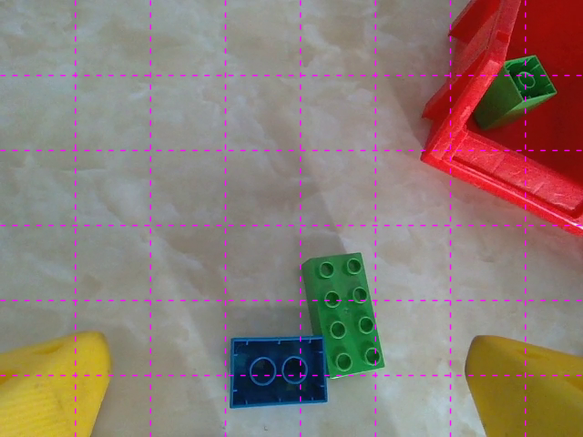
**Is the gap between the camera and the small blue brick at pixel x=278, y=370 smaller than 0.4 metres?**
yep

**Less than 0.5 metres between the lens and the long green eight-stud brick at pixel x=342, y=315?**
yep

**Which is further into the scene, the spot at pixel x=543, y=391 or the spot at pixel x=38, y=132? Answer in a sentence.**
I'd go with the spot at pixel x=38, y=132.

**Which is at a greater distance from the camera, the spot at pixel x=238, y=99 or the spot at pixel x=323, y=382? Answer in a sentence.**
The farther one is the spot at pixel x=238, y=99.

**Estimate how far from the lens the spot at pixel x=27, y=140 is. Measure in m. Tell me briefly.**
About 0.209 metres.

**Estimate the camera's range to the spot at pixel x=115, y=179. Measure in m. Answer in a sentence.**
It's roughly 0.212 metres from the lens.

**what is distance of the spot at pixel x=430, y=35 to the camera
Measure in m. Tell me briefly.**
Maybe 0.298 metres.

